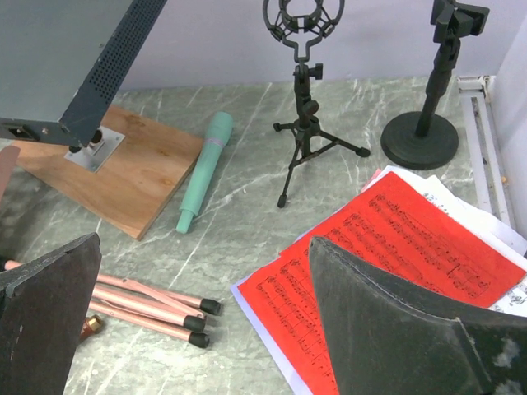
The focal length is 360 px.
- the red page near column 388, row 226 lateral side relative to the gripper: right
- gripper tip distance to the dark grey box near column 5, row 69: 368 millimeters
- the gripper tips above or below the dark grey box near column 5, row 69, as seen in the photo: below
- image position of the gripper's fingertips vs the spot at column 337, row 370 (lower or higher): higher
